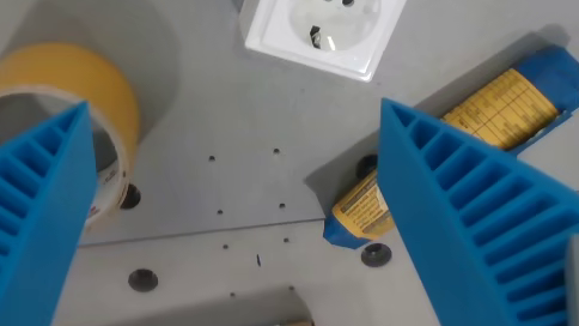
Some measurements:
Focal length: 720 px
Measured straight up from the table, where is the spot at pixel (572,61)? 1.7 centimetres
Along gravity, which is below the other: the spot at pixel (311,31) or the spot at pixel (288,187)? the spot at pixel (288,187)
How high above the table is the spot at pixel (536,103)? 2.9 centimetres
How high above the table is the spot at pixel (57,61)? 2.3 centimetres
